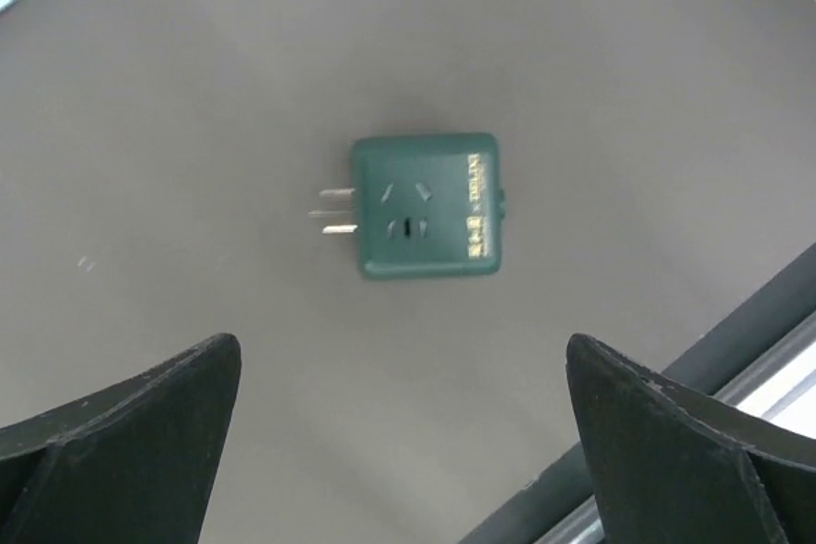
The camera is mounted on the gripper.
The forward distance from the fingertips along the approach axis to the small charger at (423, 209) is 7.4 cm.
